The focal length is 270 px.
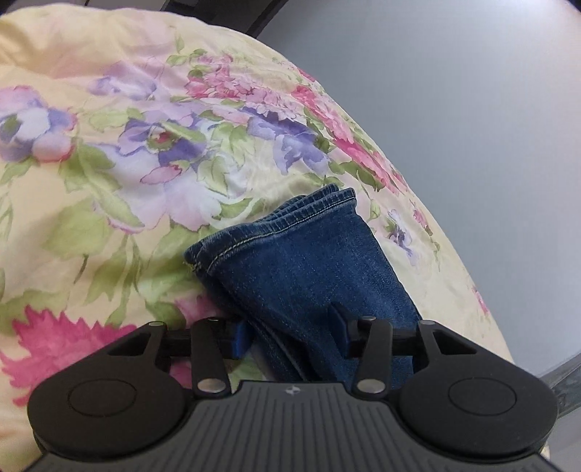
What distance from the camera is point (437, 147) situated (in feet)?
4.76

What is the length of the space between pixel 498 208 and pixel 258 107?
1695 mm

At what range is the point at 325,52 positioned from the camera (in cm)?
163.9

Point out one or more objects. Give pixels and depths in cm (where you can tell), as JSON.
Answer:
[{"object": "jeans", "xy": [309, 269], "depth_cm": 17.1}, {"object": "bedspread", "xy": [109, 182], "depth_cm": 11.8}, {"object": "cuffs", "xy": [276, 223]}]

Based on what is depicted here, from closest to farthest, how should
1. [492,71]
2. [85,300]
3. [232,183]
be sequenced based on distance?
[85,300] < [232,183] < [492,71]

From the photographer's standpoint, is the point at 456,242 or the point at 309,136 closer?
the point at 309,136

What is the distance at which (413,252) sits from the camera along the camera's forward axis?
1.135ft

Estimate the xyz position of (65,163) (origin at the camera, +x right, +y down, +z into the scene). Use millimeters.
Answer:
(-120, -41, 101)

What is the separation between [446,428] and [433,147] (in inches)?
70.18

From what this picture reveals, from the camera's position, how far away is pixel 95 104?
0.425 ft

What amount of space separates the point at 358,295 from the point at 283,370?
0.09 meters

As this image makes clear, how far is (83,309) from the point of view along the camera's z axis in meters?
0.09

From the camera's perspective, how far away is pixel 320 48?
1646 millimetres

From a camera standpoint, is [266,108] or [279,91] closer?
[266,108]

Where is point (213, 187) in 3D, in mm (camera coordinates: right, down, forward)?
(-51, -35, 168)

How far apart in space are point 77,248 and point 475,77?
195.3 centimetres

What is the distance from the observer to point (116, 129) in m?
0.13

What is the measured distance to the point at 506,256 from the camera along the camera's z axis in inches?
52.97
